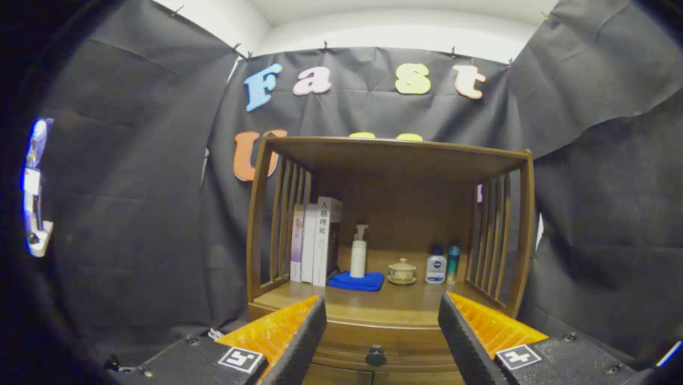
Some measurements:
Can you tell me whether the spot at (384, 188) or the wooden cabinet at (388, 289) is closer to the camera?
The wooden cabinet at (388, 289) is in front.

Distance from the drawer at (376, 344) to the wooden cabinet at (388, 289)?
24.5 centimetres or so.

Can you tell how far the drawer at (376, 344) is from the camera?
Roughly 36.5 centimetres from the viewpoint.

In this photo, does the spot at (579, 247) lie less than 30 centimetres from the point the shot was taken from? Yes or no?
no

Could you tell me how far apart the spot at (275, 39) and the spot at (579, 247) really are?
Approximately 265.4 centimetres.

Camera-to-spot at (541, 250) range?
The spot at (541, 250) sits about 77.0 centimetres away.

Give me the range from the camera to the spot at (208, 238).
I'd say 113.6 centimetres.

